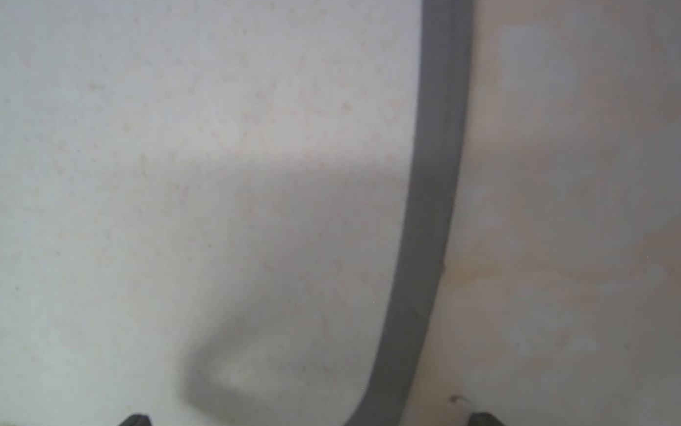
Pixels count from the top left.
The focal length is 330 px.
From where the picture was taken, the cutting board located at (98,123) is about 8.8 cm away.
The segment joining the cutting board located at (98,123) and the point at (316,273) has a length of 7.3 cm.
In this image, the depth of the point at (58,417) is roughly 10.5 cm.
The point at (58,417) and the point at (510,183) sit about 16.0 cm from each other.
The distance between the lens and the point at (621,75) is 8.0 cm.
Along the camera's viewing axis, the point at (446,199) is 8.4 cm out.
